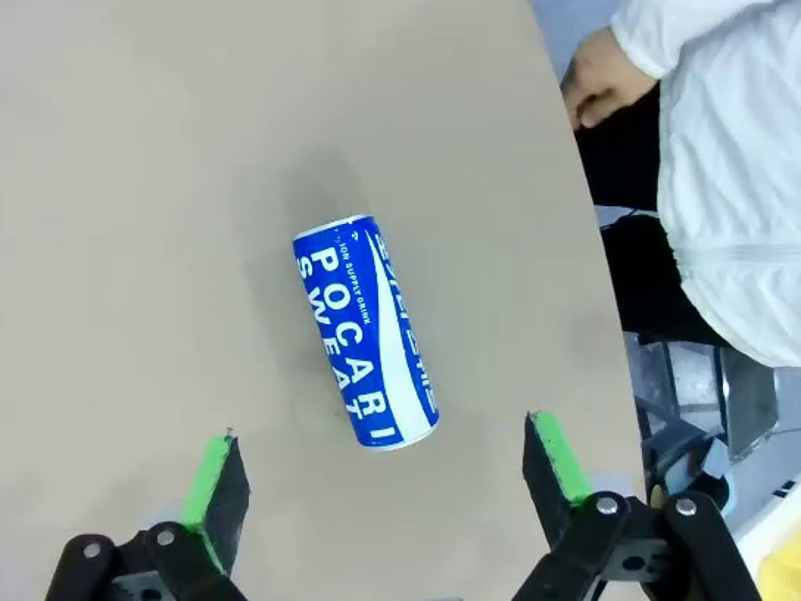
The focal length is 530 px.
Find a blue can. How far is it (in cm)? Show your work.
Pixel: (352, 287)
Endpoints: (331, 224), (403, 445)
Size in the image = √((403 - 331)² + (445 - 224)²) = 232 px
Actual size ≈ 12.9 cm
Depth = focal length × actual size / size in the image = 530 × 12.9 / 232 = 29.5 cm
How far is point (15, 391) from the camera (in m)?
0.279
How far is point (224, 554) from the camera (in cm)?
10.8
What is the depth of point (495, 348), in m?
0.356
